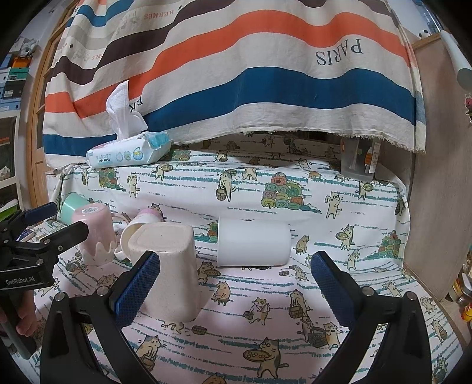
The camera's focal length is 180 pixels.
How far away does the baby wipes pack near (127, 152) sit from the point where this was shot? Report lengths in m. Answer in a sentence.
The baby wipes pack near (127, 152) is at a depth of 0.319 metres.

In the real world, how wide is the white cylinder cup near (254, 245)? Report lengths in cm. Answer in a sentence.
The estimated width of the white cylinder cup near (254, 245) is 7.2 centimetres.

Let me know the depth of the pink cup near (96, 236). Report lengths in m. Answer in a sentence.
The estimated depth of the pink cup near (96, 236) from the camera is 0.228 metres.

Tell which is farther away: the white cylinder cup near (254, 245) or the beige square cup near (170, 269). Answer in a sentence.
Looking at the white cylinder cup near (254, 245) and the beige square cup near (170, 269), the one further back is the white cylinder cup.

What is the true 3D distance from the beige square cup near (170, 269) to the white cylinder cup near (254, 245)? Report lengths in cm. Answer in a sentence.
Measured point to point, the beige square cup near (170, 269) and the white cylinder cup near (254, 245) are 13.4 centimetres apart.

